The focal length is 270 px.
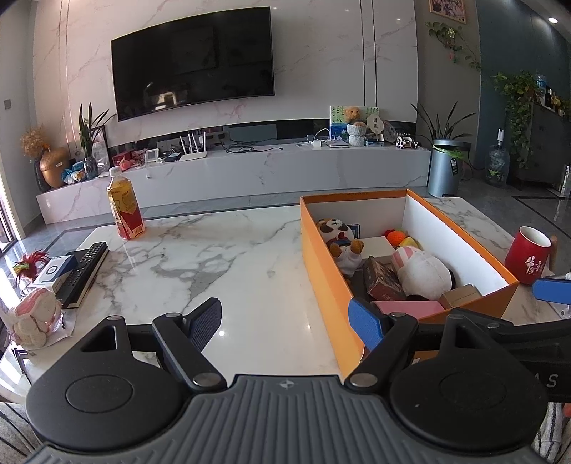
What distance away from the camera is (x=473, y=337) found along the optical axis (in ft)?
0.243

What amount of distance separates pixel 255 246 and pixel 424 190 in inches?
69.91

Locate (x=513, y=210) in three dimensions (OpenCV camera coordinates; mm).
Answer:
(1820, -224, 1549)

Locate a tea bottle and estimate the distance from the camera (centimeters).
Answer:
[125,207], 54.0 centimeters

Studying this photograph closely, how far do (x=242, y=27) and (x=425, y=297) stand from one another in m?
1.893

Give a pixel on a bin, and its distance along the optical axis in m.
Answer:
(445, 167), 1.578 m

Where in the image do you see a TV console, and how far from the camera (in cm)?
(249,171), 175.1 cm

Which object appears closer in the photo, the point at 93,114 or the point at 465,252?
the point at 465,252

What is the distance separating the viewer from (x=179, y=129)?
1.773m

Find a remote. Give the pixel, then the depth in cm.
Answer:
(83, 273), 41.9 cm

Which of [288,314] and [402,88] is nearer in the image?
[288,314]

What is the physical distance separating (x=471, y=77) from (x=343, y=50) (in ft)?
4.180

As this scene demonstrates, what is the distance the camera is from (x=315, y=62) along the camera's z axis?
160.3cm

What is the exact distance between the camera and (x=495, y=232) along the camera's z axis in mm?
531

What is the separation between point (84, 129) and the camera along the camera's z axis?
1.495 m

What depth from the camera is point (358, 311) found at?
127 mm

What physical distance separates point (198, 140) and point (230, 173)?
380mm

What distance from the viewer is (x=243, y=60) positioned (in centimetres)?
149.4

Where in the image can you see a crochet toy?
(34, 317)

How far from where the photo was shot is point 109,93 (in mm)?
1512

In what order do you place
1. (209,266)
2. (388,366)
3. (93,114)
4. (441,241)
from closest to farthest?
(388,366)
(441,241)
(209,266)
(93,114)

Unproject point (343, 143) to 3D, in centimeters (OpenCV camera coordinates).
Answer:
(41.2, -68.4, 180.6)
